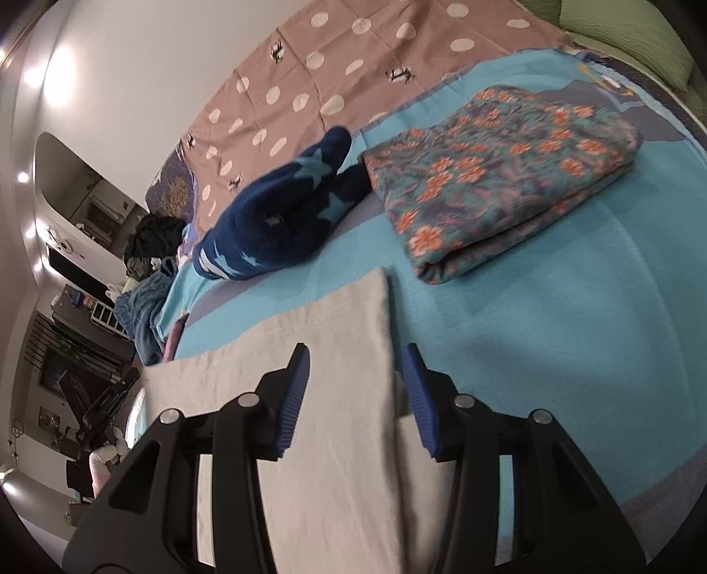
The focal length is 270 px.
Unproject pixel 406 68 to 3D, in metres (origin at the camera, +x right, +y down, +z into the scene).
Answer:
(0.136, -0.549, 0.537)

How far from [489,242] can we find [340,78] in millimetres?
779

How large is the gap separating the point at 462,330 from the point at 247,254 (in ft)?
0.69

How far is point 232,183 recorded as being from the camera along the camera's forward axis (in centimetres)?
81.5

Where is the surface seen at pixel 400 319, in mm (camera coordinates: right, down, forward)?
(30, 26, 174)

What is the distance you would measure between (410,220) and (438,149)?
4.10 inches

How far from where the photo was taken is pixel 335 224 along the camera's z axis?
0.29 m

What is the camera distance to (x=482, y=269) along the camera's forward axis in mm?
155

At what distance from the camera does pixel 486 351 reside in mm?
130

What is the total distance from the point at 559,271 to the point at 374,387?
0.13 meters

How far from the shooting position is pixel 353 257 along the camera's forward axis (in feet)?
0.77

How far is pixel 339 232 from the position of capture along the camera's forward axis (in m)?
0.27

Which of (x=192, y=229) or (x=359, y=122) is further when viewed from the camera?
(x=192, y=229)

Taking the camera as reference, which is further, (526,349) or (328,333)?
(328,333)

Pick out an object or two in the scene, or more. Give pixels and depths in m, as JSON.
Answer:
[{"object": "bed", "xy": [553, 336], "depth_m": 0.110}, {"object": "shirt", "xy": [336, 380], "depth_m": 0.163}]

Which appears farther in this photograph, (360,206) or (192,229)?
(192,229)

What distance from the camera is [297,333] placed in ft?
0.70

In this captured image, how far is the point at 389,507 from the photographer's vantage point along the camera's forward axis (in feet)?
0.33
